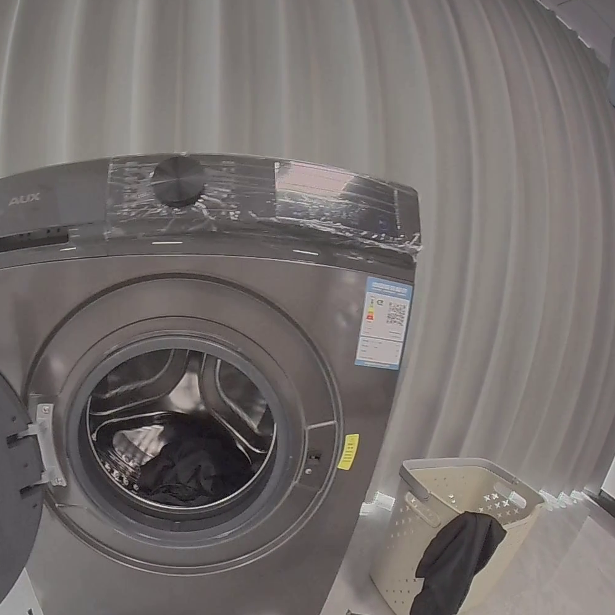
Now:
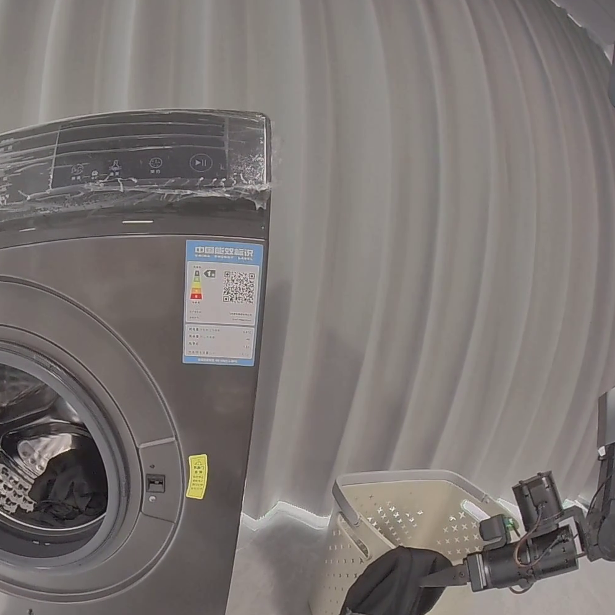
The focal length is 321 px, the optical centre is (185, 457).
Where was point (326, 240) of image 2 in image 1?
hidden
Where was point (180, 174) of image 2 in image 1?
[370, 228]
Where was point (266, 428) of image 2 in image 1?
hidden
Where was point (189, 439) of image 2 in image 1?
[348, 422]
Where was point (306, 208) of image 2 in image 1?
hidden
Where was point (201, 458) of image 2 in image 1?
[354, 437]
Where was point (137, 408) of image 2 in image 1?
[313, 397]
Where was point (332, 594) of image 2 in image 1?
[401, 562]
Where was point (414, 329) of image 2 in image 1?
[449, 338]
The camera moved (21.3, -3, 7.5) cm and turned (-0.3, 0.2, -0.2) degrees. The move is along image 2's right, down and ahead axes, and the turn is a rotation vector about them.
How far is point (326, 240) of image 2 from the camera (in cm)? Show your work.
Match in image 1: hidden, so can't triangulate
Depth ~ 71.3 cm
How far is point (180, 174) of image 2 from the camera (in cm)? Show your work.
Match in image 1: (370, 228)
Lens distortion: too large to triangulate
Depth ~ 20.8 cm
